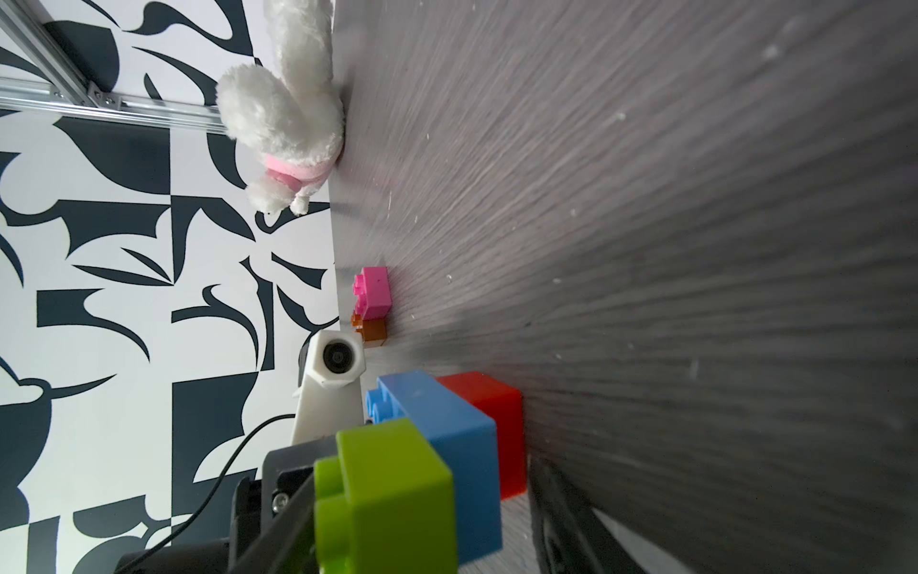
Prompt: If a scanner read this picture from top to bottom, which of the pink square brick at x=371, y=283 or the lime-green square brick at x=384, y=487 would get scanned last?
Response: The lime-green square brick

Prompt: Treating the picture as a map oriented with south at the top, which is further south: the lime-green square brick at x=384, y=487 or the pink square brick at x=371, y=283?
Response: The pink square brick

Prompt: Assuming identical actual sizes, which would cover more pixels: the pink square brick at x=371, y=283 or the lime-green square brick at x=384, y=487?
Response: The lime-green square brick

